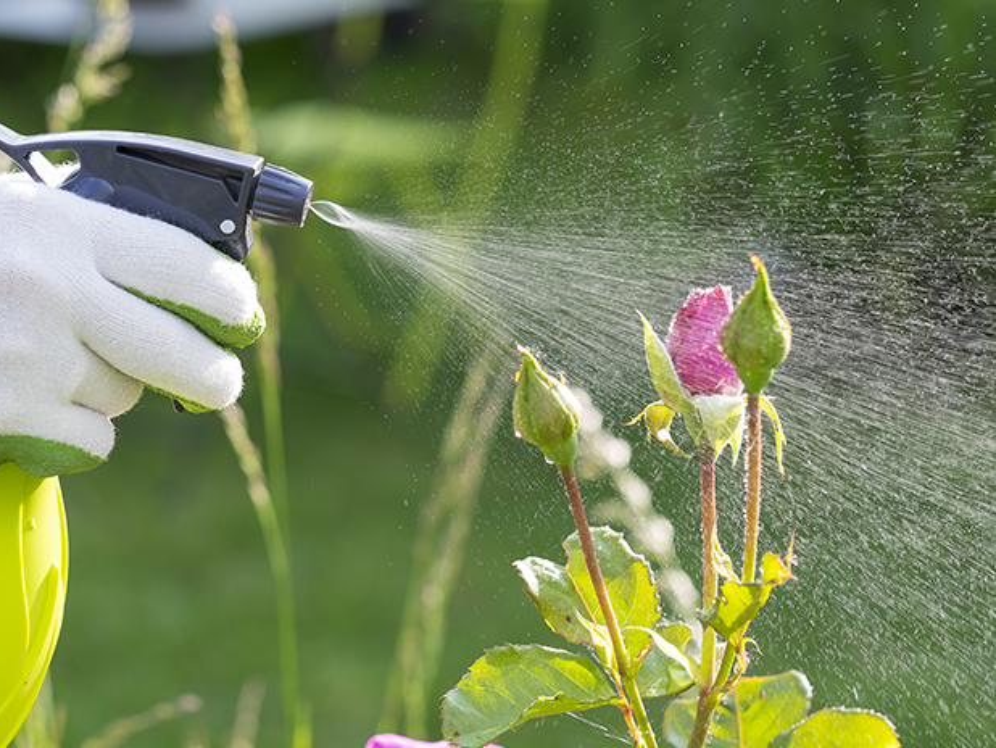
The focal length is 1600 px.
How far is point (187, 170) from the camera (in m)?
0.608
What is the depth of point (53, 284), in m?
0.578
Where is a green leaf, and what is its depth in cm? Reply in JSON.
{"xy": [618, 579], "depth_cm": 52.0}
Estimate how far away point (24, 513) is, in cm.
61.6
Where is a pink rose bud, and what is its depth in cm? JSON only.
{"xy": [703, 344], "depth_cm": 48.1}
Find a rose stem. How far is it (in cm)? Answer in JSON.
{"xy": [748, 544], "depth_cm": 47.2}
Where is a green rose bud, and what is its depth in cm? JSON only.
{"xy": [756, 334], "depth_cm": 44.2}
